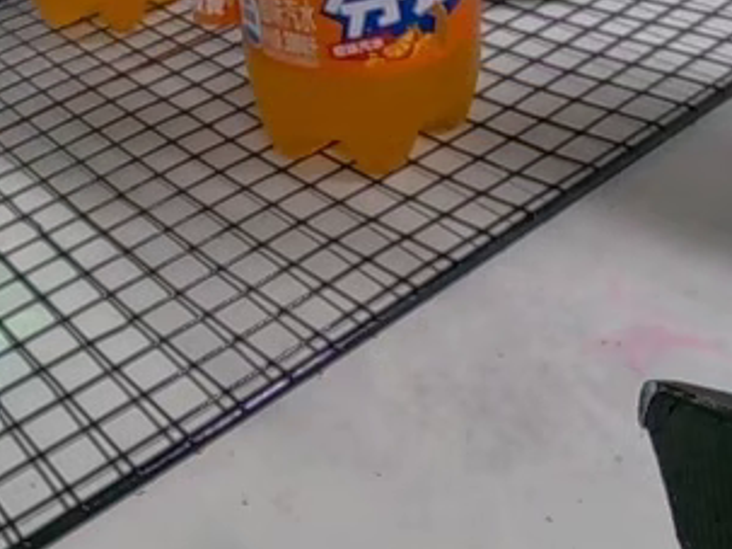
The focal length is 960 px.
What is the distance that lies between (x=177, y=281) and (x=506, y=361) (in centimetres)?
8.2

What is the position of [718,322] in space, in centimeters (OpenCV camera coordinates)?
(7.1, 1.0, 20.5)

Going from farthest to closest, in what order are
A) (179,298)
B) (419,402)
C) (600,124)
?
(600,124), (179,298), (419,402)

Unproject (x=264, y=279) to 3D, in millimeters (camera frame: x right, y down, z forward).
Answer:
(-25, 1, 228)

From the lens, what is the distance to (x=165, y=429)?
0.627 ft

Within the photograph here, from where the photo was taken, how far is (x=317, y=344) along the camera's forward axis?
20.8cm

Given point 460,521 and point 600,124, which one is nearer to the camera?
point 460,521

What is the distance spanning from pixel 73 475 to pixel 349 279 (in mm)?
79

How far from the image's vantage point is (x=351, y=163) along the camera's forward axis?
26.6cm

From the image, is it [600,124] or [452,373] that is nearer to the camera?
[452,373]

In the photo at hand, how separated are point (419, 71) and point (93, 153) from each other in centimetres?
10.3

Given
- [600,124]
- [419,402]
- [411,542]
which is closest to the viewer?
[411,542]

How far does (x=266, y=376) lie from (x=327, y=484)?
3.3cm

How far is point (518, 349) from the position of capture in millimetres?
202

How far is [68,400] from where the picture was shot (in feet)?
0.656

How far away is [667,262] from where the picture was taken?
221 mm

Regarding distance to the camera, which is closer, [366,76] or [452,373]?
[452,373]

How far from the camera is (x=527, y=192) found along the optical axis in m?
0.247

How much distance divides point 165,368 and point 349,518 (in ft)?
0.192

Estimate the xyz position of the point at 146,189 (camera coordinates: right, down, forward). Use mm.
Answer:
(-62, -24, 265)

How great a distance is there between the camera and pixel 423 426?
0.187 meters

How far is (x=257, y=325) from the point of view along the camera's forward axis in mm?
215

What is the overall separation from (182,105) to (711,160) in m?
0.155
